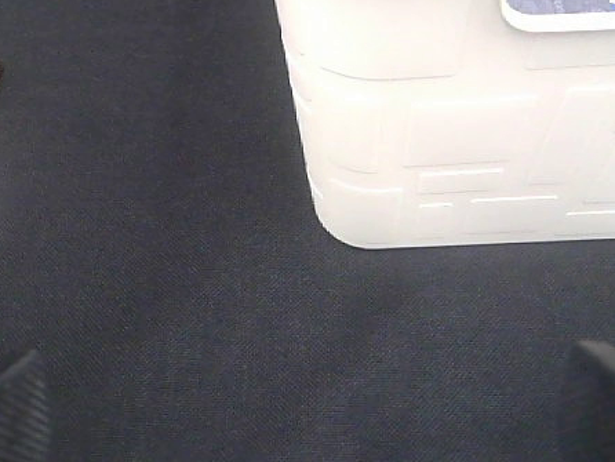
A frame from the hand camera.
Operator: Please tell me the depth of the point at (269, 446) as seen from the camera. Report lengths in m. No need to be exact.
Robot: 0.33 meters
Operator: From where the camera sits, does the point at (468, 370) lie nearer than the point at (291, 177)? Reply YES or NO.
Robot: YES
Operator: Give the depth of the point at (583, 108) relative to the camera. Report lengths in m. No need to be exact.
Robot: 0.27 meters
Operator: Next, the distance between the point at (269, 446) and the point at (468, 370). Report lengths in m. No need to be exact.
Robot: 0.11 meters
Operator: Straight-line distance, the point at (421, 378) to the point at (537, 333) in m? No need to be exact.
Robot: 0.07 meters
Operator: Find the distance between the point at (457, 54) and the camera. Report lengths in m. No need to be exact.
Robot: 0.24 meters
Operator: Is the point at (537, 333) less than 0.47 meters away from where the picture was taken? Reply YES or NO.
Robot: YES
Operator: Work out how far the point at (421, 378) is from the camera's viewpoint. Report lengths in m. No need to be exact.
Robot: 0.35 meters
